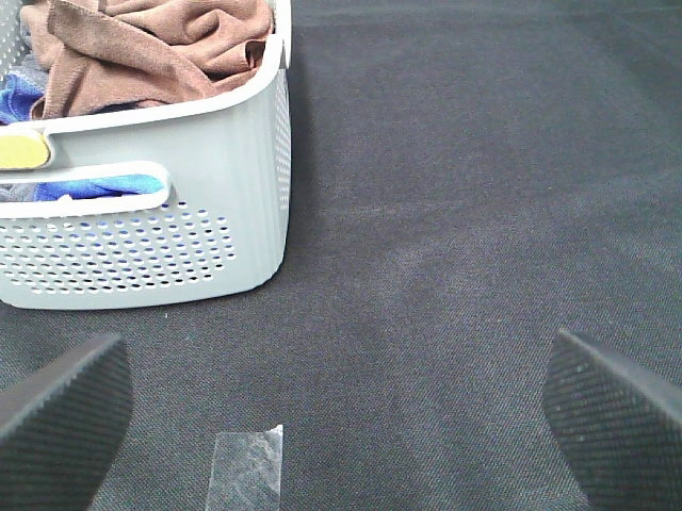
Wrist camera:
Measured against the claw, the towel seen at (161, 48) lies left.
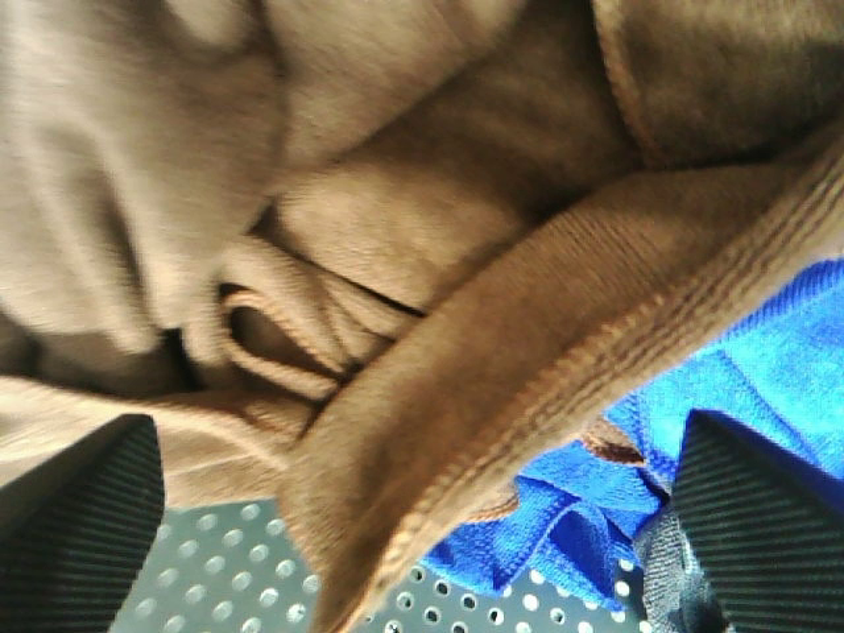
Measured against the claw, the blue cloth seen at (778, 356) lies right.
